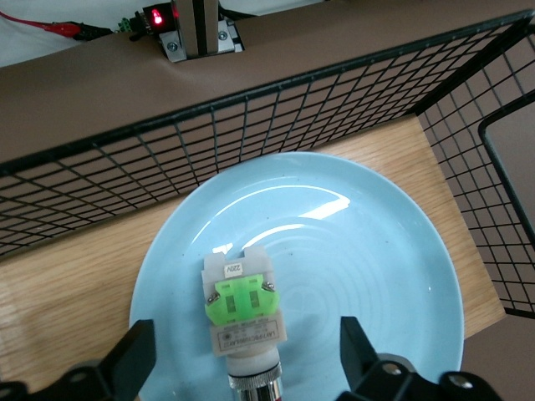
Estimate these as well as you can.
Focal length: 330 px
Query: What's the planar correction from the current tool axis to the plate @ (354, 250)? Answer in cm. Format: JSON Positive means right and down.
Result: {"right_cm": 6.4, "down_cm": -2.9}
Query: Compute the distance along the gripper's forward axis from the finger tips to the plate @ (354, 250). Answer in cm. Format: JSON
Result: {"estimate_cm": 4.5}
